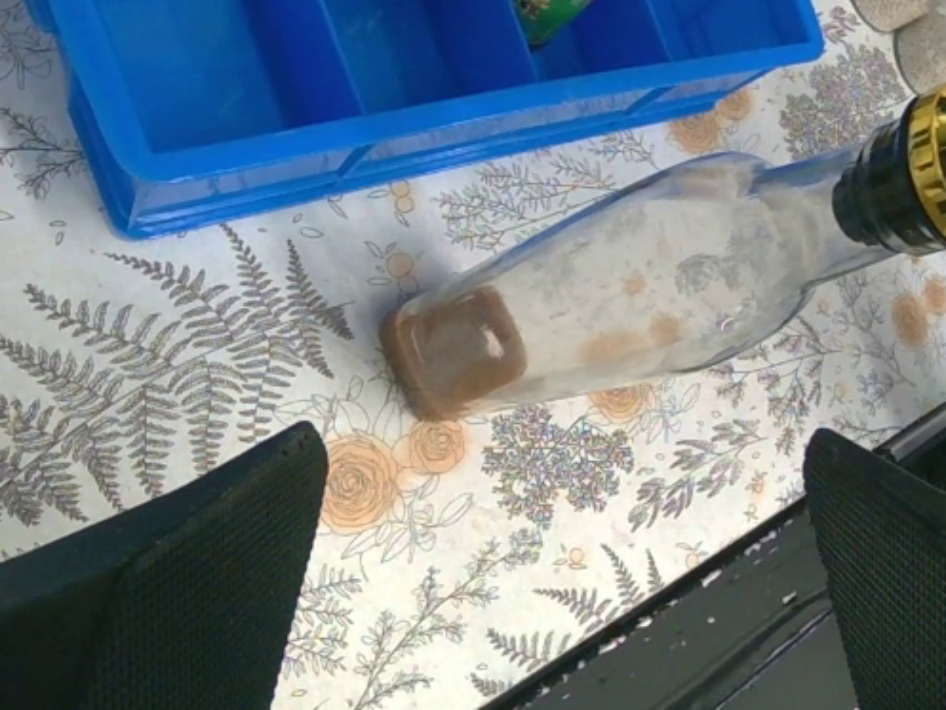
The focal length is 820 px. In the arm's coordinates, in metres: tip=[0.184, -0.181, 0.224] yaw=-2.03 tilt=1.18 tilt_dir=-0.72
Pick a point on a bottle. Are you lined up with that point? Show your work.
Bottle: pixel (667, 278)
Going straight down, the gripper lands at: (282, 487)
Offset right in the image: about 0.051 m
Offset up in the image: about 0.049 m
Image right, in the arm's axes = (cos(yaw), sin(yaw)) = (cos(-2.03), sin(-2.03)) = (-0.443, -0.896)
Image up, in the arm's axes = (-sin(yaw), cos(yaw)) = (0.896, -0.443)
Move = offset right * image right + offset up * image up = 0.051 * (-0.443, -0.896) + 0.049 * (0.896, -0.443) = (0.021, -0.067) m
New position = tip + move = (0.184, -0.181) + (0.021, -0.067) = (0.205, -0.248) m
Distance to move = sqrt(0.021^2 + (-0.067)^2) = 0.070 m
Lined up (within 0.02 m)? 0.070 >= 0.02, so no
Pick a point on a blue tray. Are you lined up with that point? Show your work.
Blue tray: pixel (275, 8)
Going straight down, the gripper lands at: (282, 487)
Offset right in the image: about -0.026 m
Offset up in the image: about 0.193 m
Image right, in the arm's axes = (cos(yaw), sin(yaw)) = (cos(-2.03), sin(-2.03)) = (-0.443, -0.896)
Image up, in the arm's axes = (-sin(yaw), cos(yaw)) = (0.896, -0.443)
Move = offset right * image right + offset up * image up = -0.026 * (-0.443, -0.896) + 0.193 * (0.896, -0.443) = (0.184, -0.062) m
New position = tip + move = (0.184, -0.181) + (0.184, -0.062) = (0.368, -0.243) m
Distance to move = sqrt(0.184^2 + (-0.062)^2) = 0.194 m
Lined up (within 0.02 m)? 0.194 >= 0.02, so no
